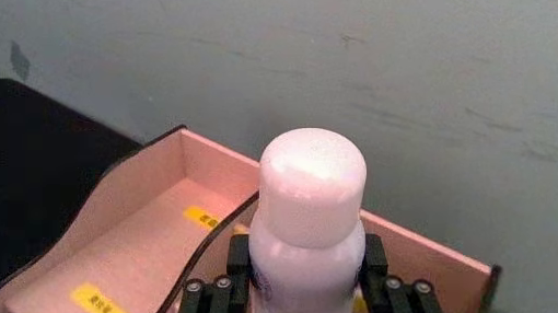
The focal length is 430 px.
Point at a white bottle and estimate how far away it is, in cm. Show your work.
Location: (305, 235)
Endpoints: (249, 234), (363, 238)
Span in the image = √((363 - 249)² + (238 - 234)²) = 114 px
Real span ≈ 3.8 cm
Distance from the camera = focal length × real span / span in the image = 430 × 3.8 / 114 = 14.3 cm
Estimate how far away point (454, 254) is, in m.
0.270
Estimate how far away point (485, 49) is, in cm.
30.2
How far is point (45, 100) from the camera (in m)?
0.712
